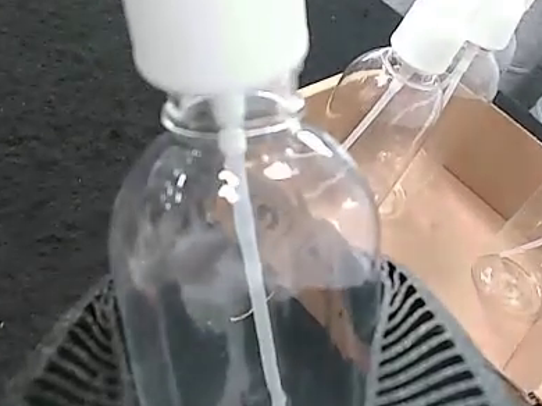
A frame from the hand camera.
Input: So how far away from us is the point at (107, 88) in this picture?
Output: 0.318m
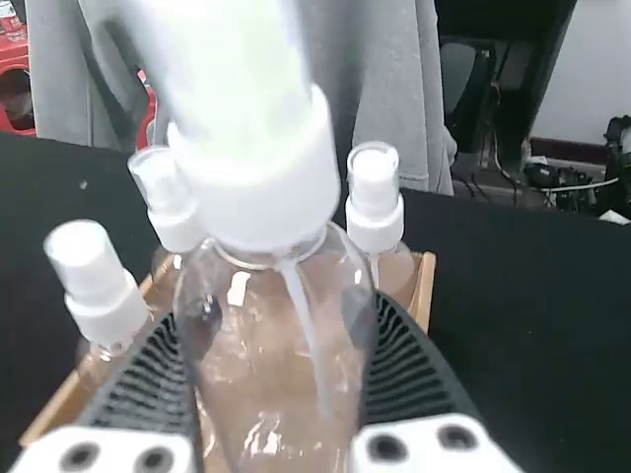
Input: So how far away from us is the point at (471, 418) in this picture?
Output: 0.083m
